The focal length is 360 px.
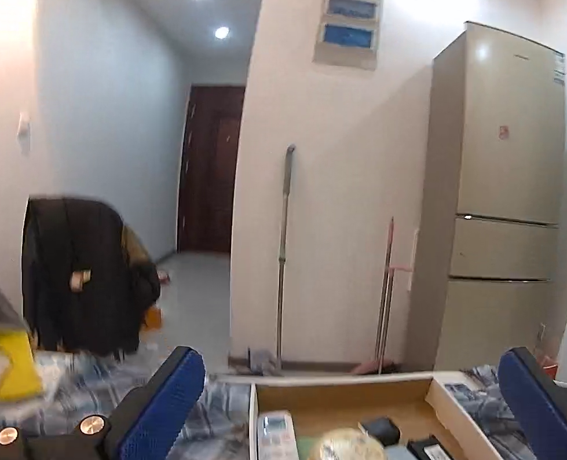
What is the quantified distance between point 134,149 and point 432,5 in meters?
2.701

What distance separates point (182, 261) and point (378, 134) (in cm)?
308.2

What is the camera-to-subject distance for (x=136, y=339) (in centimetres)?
152.5

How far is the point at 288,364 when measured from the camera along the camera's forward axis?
1.852 metres

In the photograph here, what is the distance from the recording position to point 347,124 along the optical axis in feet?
5.548

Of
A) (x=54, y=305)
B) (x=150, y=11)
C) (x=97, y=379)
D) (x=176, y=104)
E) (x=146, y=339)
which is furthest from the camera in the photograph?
(x=176, y=104)

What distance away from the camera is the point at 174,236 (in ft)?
14.552

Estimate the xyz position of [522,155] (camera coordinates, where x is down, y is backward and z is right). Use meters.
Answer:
(-0.315, -1.171, 0.938)

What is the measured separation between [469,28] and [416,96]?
53.9cm

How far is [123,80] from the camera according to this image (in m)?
2.599

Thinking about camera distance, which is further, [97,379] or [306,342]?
[306,342]

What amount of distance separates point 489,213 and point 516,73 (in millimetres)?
616

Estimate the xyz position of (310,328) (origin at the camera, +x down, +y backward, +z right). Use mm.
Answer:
(516, -1809, 134)

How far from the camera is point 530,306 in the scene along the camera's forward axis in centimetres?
125.3

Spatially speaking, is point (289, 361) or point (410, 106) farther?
point (289, 361)

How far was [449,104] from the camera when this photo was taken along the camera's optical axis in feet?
4.426

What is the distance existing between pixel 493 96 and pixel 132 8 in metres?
2.821

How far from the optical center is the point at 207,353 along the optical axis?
199.6 cm

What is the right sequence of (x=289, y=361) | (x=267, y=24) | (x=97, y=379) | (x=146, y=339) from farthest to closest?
(x=146, y=339) > (x=289, y=361) > (x=267, y=24) > (x=97, y=379)

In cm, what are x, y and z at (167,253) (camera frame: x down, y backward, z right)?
(26.7, -420.8, -143.0)

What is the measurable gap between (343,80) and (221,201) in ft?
9.643

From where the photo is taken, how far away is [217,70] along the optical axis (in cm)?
419.5

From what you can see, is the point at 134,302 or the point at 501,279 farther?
the point at 134,302
